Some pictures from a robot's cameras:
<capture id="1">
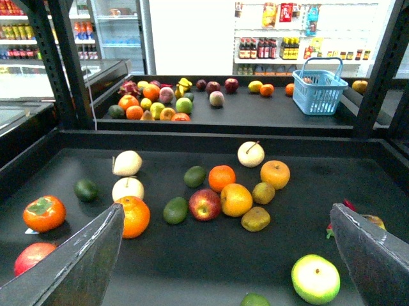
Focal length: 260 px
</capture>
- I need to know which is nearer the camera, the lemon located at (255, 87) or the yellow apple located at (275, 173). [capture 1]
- The yellow apple
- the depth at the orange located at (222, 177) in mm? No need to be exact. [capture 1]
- 726 millimetres
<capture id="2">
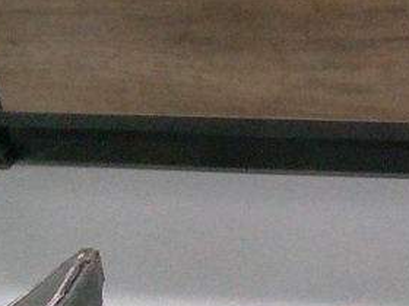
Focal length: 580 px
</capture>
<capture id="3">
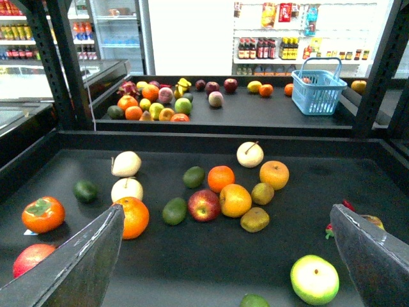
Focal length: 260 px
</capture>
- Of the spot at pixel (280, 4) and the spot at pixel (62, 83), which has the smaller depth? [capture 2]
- The spot at pixel (280, 4)
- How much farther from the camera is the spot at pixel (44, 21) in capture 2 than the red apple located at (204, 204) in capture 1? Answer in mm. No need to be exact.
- 333 millimetres
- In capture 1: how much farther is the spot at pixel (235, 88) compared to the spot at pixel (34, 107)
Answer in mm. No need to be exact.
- 593 millimetres
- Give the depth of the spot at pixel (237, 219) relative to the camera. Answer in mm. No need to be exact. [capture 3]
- 662 millimetres
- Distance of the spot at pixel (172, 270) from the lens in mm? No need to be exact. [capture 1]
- 541 millimetres
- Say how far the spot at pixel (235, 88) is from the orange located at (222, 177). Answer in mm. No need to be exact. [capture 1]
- 974 millimetres
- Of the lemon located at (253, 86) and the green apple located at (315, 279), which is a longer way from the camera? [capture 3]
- The lemon
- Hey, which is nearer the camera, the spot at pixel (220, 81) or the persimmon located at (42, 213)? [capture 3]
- The persimmon located at (42, 213)
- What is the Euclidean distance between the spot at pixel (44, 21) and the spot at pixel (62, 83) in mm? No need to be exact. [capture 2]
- 112 millimetres
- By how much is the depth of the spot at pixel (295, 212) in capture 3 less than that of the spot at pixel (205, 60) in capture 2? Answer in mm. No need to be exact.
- 261 millimetres
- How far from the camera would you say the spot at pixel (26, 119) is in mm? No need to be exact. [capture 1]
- 878 millimetres
